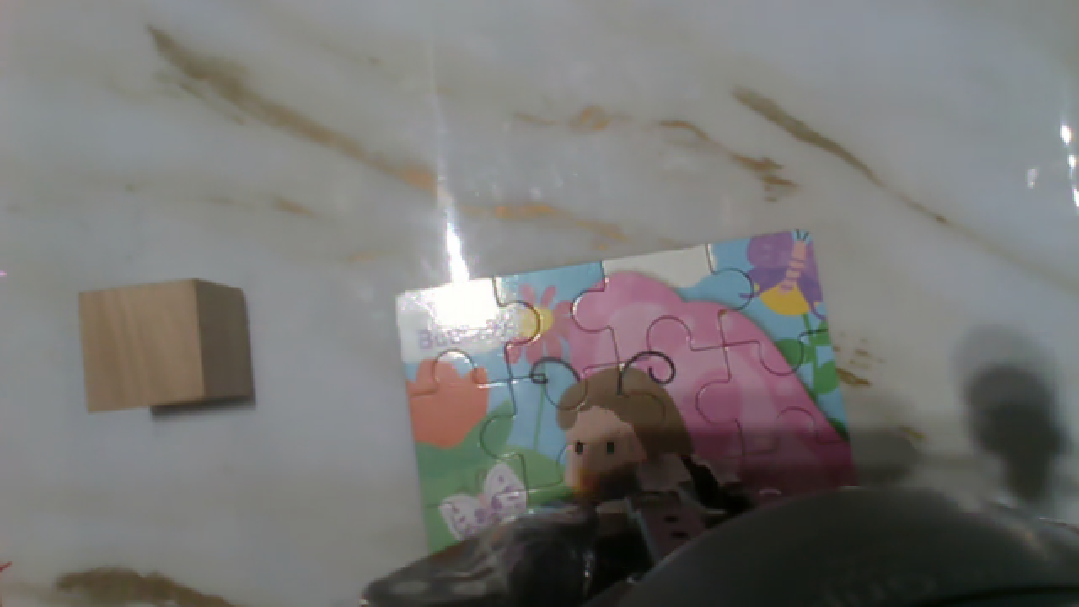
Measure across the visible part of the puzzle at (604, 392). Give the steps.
Physical size ~ 13.2 cm
Opposite edges: (411, 422), (833, 357)
Apparent size = sqrt((833 - 411)**2 + (422 - 357)**2) = 427 px
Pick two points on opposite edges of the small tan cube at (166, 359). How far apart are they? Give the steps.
Physical size ~ 3.2 cm
Opposite edges: (160, 284), (170, 403)
Apparent size = sqrt((170 - 160)**2 + (403 - 284)**2) = 119 px
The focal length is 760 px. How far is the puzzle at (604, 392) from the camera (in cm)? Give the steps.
Distance from the camera = focal length * physical size / apparent size = 760 * 13.2 / 427 = 23.5 cm
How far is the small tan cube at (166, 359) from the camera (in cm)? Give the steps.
Distance from the camera = focal length * physical size / apparent size = 760 * 3.2 / 119 = 20.4 cm
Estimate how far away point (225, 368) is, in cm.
20.8
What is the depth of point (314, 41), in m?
0.24
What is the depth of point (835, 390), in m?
0.24
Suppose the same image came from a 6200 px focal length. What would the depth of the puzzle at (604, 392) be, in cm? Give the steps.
Distance from the camera = focal length * physical size / apparent size = 6200 * 13.2 / 427 = 191.7 cm
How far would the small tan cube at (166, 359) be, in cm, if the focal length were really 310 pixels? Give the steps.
Distance from the camera = focal length * physical size / apparent size = 310 * 3.2 / 119 = 8.3 cm
